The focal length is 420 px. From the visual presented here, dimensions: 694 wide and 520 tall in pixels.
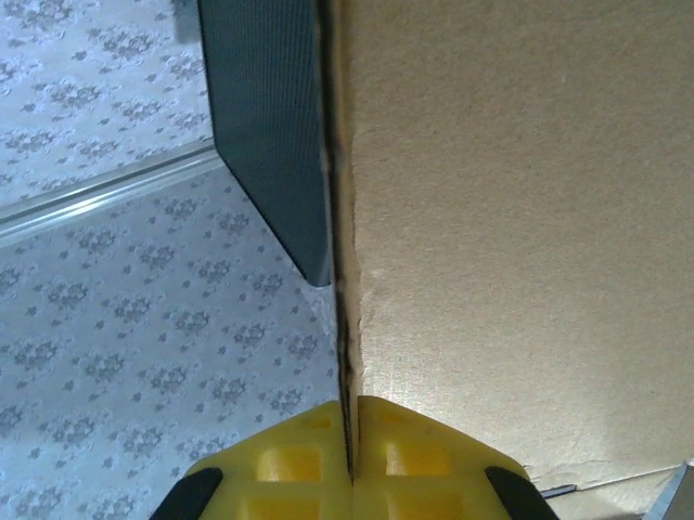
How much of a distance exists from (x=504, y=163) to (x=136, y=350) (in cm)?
64.4

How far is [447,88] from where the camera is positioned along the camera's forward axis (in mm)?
68

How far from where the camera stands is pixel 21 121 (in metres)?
0.457

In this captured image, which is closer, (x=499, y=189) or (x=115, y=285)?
(x=499, y=189)

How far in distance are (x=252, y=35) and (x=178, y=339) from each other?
48.5cm

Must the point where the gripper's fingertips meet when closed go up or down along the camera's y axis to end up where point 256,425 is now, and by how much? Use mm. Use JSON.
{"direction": "down", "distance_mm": 210}

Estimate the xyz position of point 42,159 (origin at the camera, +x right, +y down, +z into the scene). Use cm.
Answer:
(-38.6, -12.7, 52.9)

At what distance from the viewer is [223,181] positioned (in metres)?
0.717

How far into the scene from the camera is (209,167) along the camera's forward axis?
714 millimetres

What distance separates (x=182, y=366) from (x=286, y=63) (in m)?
0.504

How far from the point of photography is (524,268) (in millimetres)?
91

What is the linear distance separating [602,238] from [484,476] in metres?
0.058

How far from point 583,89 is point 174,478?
666 mm

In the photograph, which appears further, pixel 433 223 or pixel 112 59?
pixel 112 59

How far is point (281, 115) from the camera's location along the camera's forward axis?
28.7 cm

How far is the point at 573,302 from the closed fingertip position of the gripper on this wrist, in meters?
0.058

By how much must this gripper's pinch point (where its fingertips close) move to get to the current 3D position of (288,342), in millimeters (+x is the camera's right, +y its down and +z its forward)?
(-96, 96, 581)

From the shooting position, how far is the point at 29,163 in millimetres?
522

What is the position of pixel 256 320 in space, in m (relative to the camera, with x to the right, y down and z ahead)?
(-0.145, 0.094, 0.670)

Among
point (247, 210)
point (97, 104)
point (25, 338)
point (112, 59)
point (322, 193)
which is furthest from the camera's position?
point (247, 210)

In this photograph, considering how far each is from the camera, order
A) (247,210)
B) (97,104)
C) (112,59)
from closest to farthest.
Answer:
(112,59) → (97,104) → (247,210)

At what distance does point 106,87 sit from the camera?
1.559 feet

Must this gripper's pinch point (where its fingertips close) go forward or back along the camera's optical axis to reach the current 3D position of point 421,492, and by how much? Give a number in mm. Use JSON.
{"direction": "back", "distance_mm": 34}

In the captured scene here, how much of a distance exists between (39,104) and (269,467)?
20.98 inches

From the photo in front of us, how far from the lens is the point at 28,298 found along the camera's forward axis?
58.3cm

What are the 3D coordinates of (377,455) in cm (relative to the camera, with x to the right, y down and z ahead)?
(0.5, 3.2, 6.9)

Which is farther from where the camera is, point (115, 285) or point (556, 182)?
point (115, 285)
